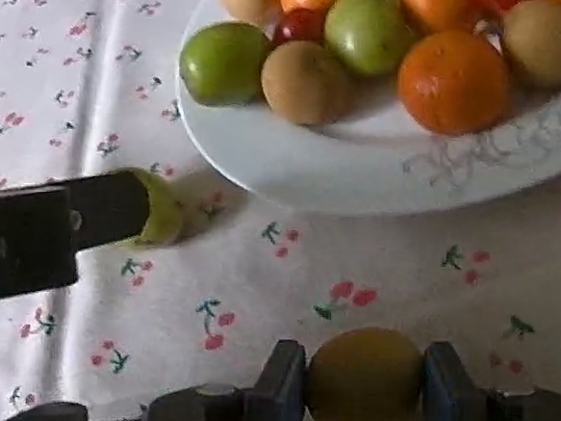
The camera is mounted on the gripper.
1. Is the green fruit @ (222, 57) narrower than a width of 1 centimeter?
Nope
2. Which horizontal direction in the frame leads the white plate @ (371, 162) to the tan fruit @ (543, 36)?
Right
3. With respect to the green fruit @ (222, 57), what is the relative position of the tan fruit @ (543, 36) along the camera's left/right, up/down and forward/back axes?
10.0 centimeters right, 0.1 centimeters up, 3.1 centimeters back
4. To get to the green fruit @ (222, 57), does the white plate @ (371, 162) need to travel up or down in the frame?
Up
